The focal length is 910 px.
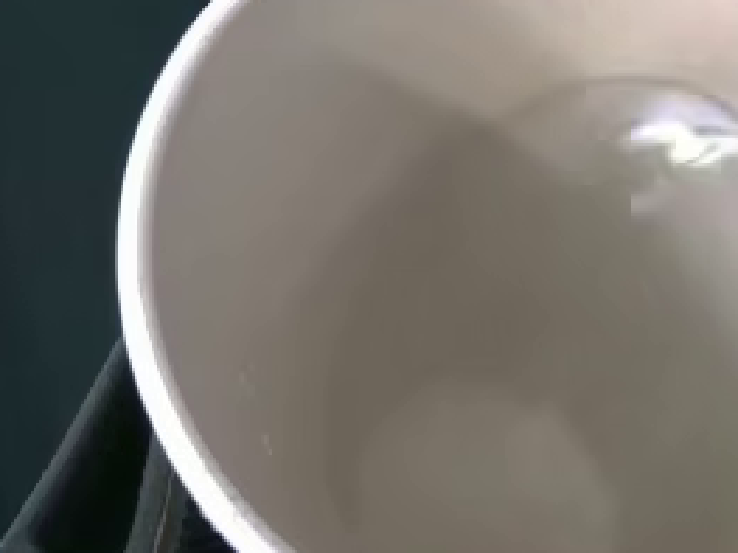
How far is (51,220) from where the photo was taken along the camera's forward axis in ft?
1.315

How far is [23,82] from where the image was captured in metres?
0.406

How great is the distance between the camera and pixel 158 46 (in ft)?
1.179

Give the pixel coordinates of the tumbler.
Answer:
[399,248]

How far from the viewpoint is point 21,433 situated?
16.62 inches

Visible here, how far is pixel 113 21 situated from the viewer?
1.219ft

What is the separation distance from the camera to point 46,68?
39.6 cm

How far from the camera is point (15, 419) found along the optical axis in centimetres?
42.4

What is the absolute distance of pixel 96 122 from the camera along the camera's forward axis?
0.381 metres
